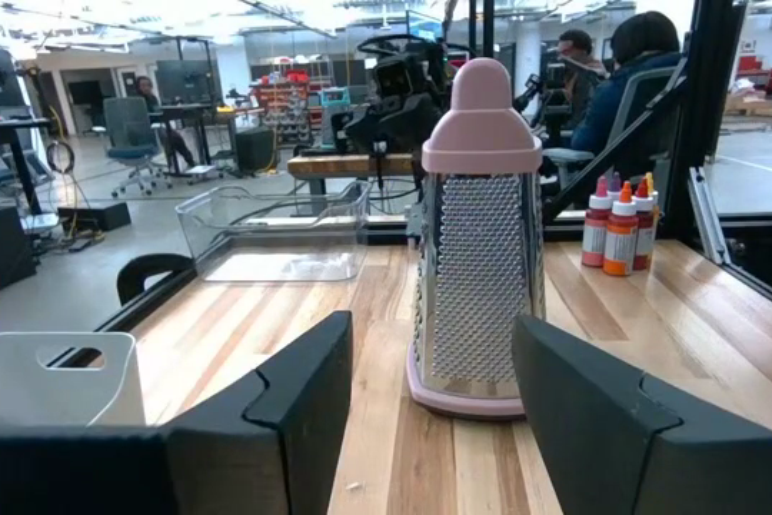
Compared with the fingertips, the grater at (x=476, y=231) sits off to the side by 0.046 meters to the right.
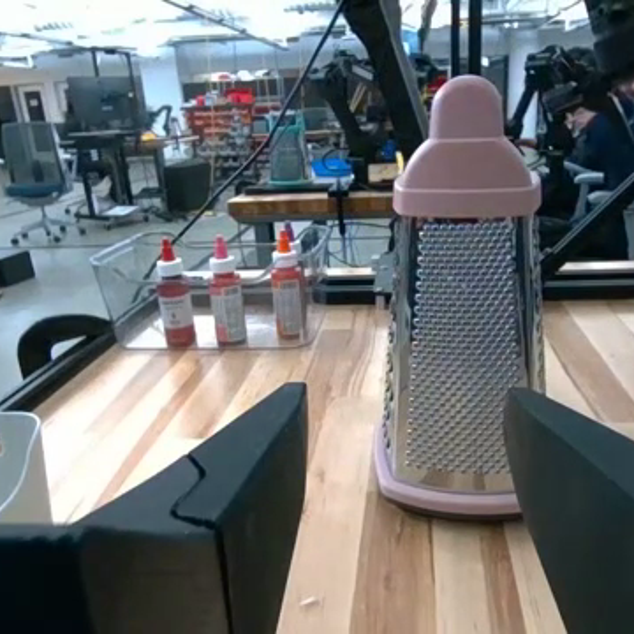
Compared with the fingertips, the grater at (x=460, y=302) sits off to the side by 0.046 meters to the right.
